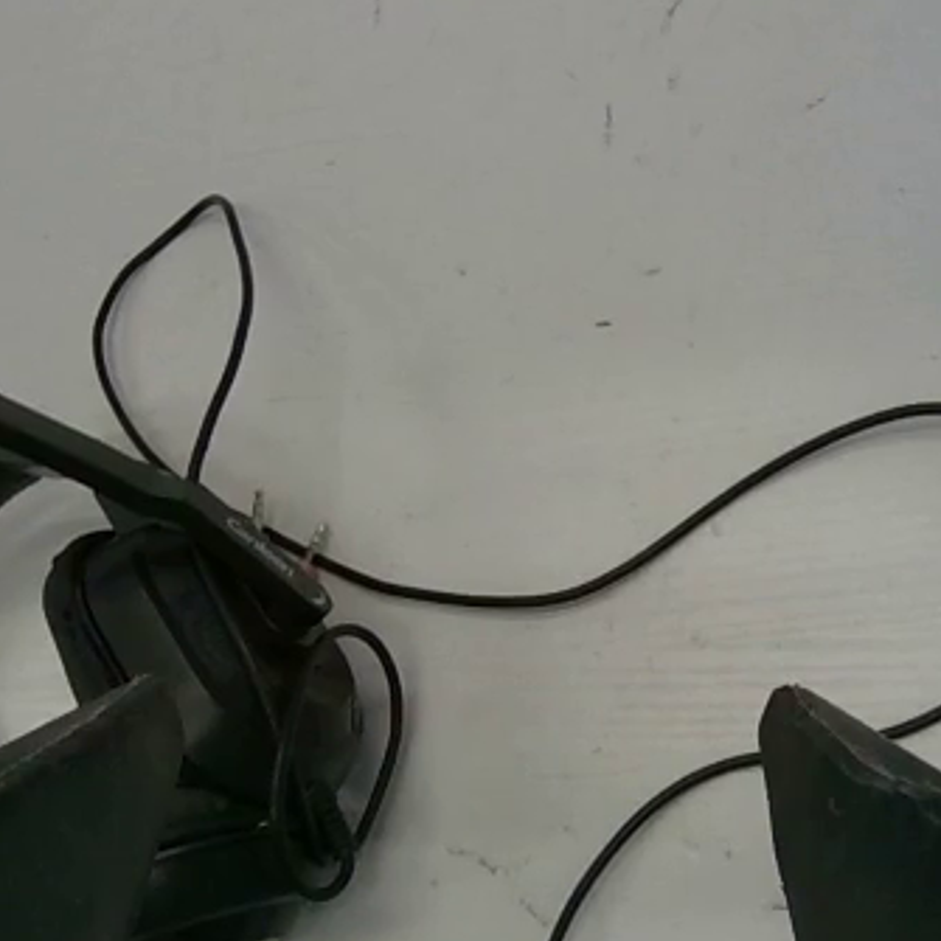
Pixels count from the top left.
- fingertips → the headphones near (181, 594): 5.6 inches
